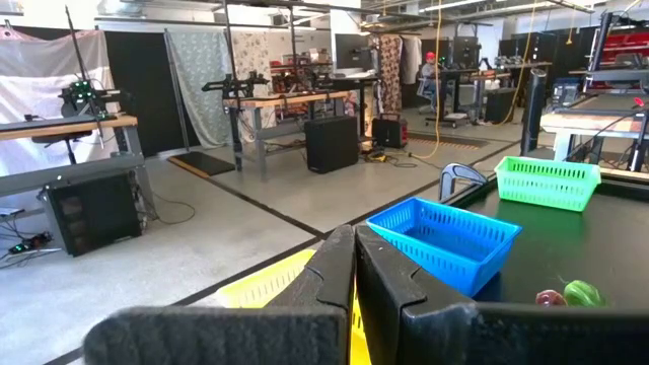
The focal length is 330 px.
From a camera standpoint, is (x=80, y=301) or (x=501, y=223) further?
(x=80, y=301)

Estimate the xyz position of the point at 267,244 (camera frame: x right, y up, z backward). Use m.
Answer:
(-0.414, -0.416, -2.294)

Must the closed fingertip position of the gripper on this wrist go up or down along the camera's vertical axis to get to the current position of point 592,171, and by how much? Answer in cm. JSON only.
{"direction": "up", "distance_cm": 4.1}

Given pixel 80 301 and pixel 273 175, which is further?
pixel 273 175

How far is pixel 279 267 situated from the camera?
1.099 ft

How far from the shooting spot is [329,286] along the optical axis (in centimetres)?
6.5

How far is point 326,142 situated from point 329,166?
292mm

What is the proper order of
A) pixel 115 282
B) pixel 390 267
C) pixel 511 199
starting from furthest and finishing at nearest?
1. pixel 115 282
2. pixel 511 199
3. pixel 390 267

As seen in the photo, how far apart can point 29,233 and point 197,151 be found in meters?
2.708

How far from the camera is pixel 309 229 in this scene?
248.5cm

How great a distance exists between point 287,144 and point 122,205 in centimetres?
239.4

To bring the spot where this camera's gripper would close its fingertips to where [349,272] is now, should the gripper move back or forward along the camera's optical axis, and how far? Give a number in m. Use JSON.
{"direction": "back", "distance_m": 0.037}

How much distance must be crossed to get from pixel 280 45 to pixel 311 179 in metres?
2.448

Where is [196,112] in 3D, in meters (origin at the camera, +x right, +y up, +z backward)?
(-1.874, 1.053, -4.711)

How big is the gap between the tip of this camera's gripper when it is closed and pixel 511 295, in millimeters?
327

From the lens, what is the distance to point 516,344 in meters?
0.036

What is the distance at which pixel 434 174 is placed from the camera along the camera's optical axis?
3.490 metres

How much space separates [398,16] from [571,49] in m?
2.424

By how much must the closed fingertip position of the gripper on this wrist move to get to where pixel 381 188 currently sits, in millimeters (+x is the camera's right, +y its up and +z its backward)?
(530, -9, -3110)

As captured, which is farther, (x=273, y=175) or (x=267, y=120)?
(x=267, y=120)

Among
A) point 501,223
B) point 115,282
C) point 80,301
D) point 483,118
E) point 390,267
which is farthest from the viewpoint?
point 483,118

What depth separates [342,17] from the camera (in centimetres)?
504.9

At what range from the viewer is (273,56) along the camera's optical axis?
4.836m

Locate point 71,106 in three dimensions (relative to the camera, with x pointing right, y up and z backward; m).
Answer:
(-2.006, 0.615, -2.555)

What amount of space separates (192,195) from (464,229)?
325.2 centimetres

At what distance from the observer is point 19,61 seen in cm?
286.2

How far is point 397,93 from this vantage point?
5.223 meters
